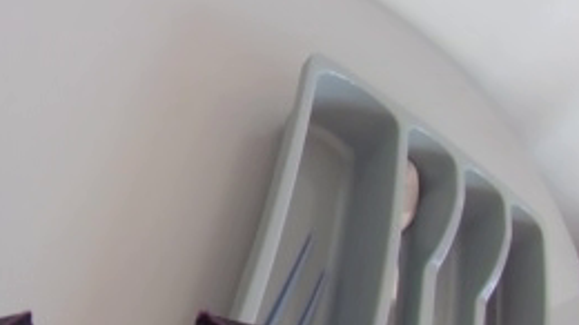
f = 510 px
Give me the range from the camera to the point at (x=50, y=36).
325 mm
Give me the range from the camera to the point at (x=348, y=221).
371 mm
Give me the range from the camera to the organizer at (x=319, y=243).
355 mm
Give me the range from the camera to the point at (x=430, y=121).
523 mm
Give me the range from the camera to the point at (x=417, y=217).
406 mm
Give me the range from the camera to the point at (x=408, y=30).
607 mm
Find the distance between the point at (x=143, y=230) and the camera.
289 mm
